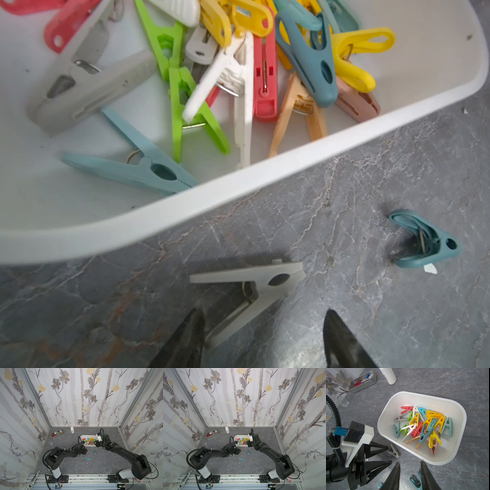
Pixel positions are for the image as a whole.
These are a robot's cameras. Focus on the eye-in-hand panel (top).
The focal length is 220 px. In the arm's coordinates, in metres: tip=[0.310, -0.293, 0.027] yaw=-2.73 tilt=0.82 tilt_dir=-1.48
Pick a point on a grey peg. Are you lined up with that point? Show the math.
Grey peg: pixel (263, 292)
Where the gripper would land if lowered straight down: (254, 312)
Offset right in the picture ≈ 0.005 m
Offset up in the picture ≈ 0.009 m
Picture right, in the arm's axes = (cos(yaw), sin(yaw)) = (cos(-2.73), sin(-2.73)) = (-0.916, -0.400)
Picture up, in the arm's axes = (-sin(yaw), cos(yaw)) = (0.400, -0.916)
Move = offset right × picture right + offset up × picture up = 0.005 × (-0.916, -0.400) + 0.009 × (0.400, -0.916) = (-0.001, -0.010) m
Goal = tip + move = (0.310, -0.293) + (-0.001, -0.010) = (0.309, -0.303) m
Length of the move = √((-0.001)² + (-0.010)²) = 0.010 m
Lined up (within 0.02 m)? 0.010 < 0.02, so yes
